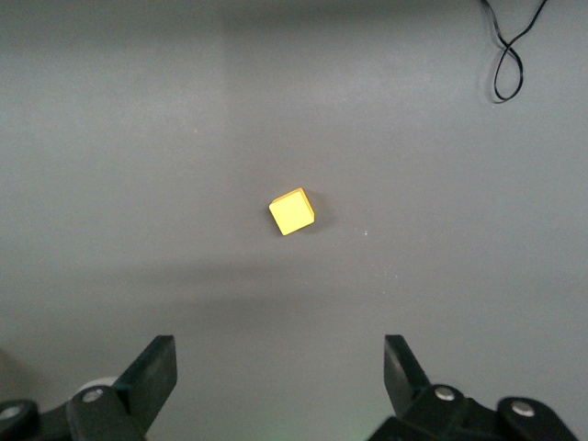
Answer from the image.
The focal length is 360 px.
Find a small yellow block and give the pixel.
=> (292, 211)
